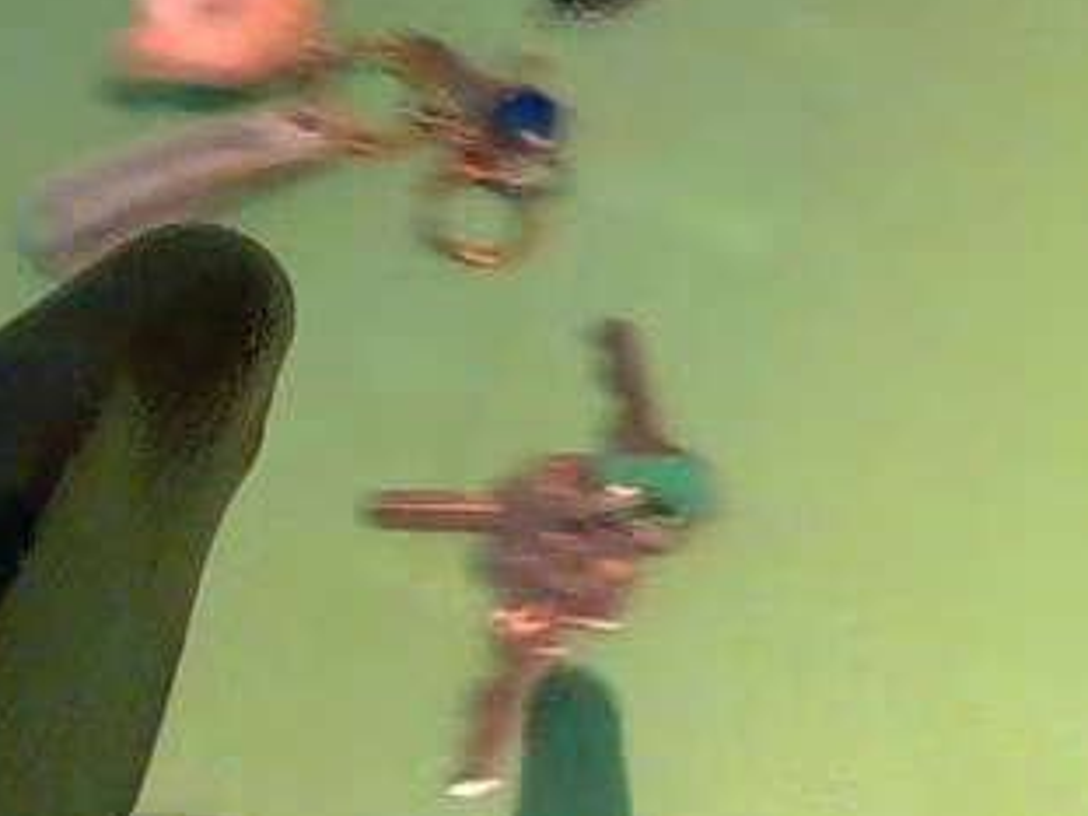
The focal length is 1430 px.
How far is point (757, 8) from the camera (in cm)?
32.8
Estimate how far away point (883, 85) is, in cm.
31.7
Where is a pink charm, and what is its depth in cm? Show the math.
Position in the image: (215, 19)
Edge pixels: (135, 23), (320, 11)
Size in the image = √((320 − 135)² + (23 − 11)²) = 185 px
Real size ≈ 3.7 cm
Distance from the camera = focal length × real size ÷ size in the image = 1430 × 3.7 ÷ 185 = 28.6 cm
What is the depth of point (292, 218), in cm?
27.7
